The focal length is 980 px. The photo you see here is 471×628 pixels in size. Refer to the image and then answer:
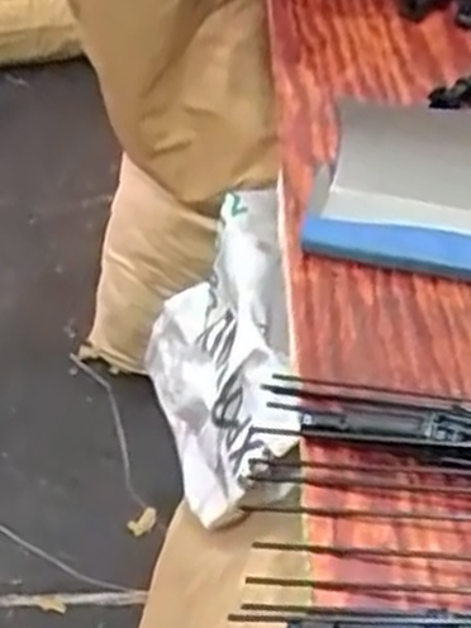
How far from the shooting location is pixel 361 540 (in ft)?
1.444

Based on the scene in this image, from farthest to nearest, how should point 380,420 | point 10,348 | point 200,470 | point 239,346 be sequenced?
1. point 10,348
2. point 200,470
3. point 239,346
4. point 380,420

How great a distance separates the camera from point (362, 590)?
415mm

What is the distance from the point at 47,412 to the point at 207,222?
1.712ft

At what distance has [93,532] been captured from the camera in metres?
1.400

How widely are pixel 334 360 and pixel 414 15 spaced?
1.343 feet

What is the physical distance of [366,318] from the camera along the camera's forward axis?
1.811ft

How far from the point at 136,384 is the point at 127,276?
0.177m

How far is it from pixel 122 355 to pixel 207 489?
621 millimetres

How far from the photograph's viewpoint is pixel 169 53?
4.073 ft

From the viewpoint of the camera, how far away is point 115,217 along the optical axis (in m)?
1.573

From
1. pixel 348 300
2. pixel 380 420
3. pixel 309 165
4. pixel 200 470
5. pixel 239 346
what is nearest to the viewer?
pixel 380 420

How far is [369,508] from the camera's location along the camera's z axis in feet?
1.485

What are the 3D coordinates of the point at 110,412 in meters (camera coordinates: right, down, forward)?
(-0.202, 0.161, 1.607)

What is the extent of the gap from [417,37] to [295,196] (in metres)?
0.239

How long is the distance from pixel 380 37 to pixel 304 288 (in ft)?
1.005

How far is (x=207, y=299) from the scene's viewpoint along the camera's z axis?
1142mm

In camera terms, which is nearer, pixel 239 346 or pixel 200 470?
pixel 239 346

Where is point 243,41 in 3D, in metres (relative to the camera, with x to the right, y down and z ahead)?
(0.012, -0.323, 1.270)

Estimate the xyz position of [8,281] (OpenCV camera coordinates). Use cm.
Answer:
(-42.7, -5.4, 191.7)

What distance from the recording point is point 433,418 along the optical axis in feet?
1.537

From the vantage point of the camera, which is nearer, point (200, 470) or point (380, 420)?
point (380, 420)
